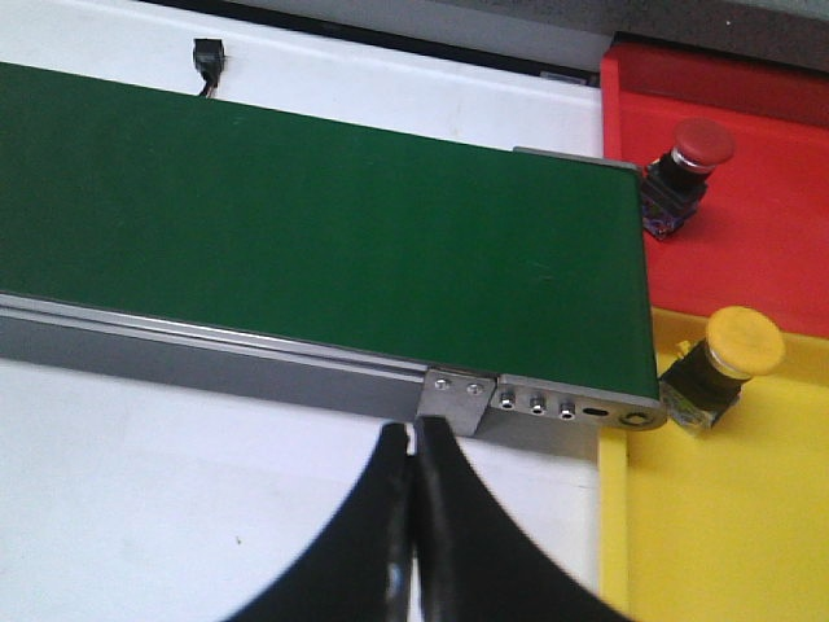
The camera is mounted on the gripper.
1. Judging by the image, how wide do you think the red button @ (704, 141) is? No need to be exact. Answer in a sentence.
The span of the red button @ (704, 141) from edge to edge is 4 cm.
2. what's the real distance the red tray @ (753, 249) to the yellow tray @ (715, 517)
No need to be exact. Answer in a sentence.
From the red tray @ (753, 249) to the yellow tray @ (715, 517) it is 20 cm.
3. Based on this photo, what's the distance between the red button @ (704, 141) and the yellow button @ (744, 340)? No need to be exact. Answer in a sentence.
The red button @ (704, 141) and the yellow button @ (744, 340) sit about 14 cm from each other.
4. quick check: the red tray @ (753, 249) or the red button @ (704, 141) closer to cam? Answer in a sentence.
When the red tray @ (753, 249) and the red button @ (704, 141) are compared by distance to the camera, the closer is the red button.
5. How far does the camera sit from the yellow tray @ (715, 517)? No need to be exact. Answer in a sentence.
Relative to the camera, the yellow tray @ (715, 517) sits at a depth of 34 cm.
